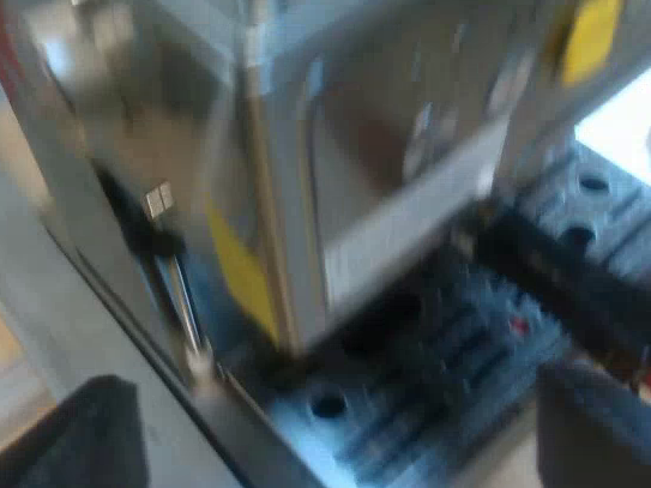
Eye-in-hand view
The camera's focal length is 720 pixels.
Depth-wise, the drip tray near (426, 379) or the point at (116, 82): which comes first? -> the point at (116, 82)
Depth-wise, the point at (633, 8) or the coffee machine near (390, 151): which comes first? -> the coffee machine near (390, 151)
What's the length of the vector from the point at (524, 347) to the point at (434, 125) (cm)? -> 24.3cm
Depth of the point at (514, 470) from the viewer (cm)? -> 40.5cm
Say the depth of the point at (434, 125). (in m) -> 0.177m
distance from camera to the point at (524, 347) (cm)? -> 39.1cm
